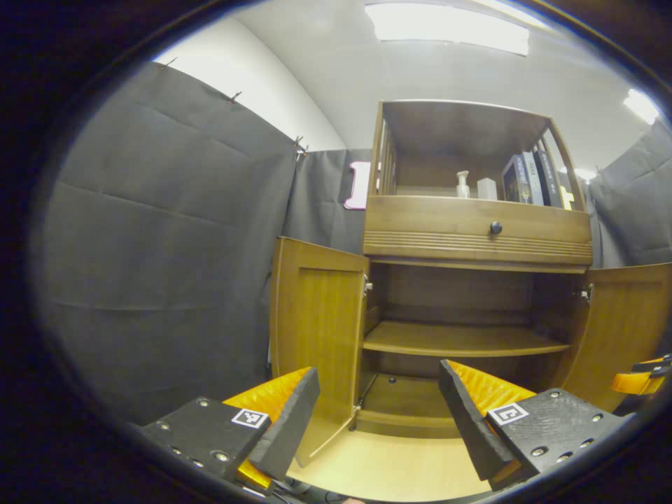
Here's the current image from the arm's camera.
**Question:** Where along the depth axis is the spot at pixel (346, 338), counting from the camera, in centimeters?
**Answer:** 43.8

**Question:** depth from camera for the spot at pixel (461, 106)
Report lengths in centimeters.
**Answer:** 47.4

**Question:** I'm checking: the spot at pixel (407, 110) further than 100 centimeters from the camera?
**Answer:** No

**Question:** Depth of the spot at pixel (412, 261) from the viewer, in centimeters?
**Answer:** 44.9

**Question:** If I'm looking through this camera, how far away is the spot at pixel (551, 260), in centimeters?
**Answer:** 32.2

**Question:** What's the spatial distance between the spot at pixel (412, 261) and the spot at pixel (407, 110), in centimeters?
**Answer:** 57.5

